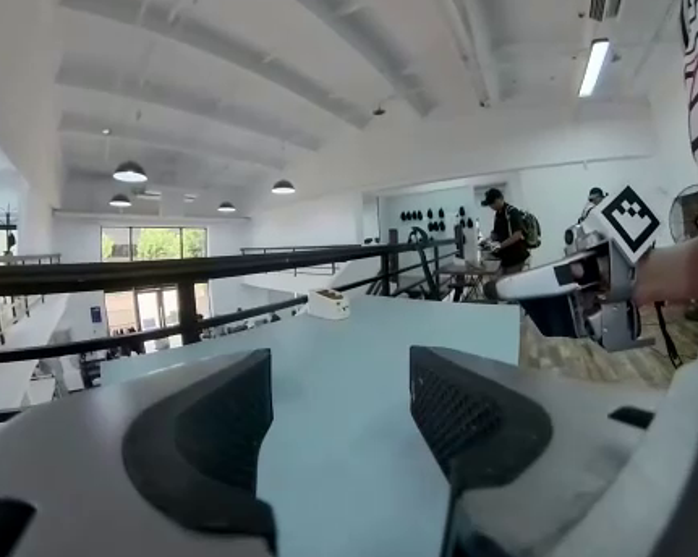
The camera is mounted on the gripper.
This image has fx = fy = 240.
Q1. Determine whether point (431, 31) or point (501, 25) is closer to the camera.
Options: point (431, 31) | point (501, 25)
A1. point (501, 25)

Q2. Point (412, 211) — depth?
Options: 11.48m | 5.69m | 23.16m
A2. 5.69m

Q3. Now find how far point (476, 60) is from point (468, 245).
Options: 3.84m | 2.05m | 1.10m
A3. 3.84m

Q4. Find the distance between point (476, 60) and the camera.
Options: 2.12m | 1.51m
A4. 2.12m

Q5. Say the depth of point (468, 245).
Options: 30.43m | 9.41m | 16.92m | 5.23m
A5. 5.23m

Q6. How far is it from point (300, 233) over to point (412, 211)?
Options: 1.90m | 2.79m
A6. 2.79m

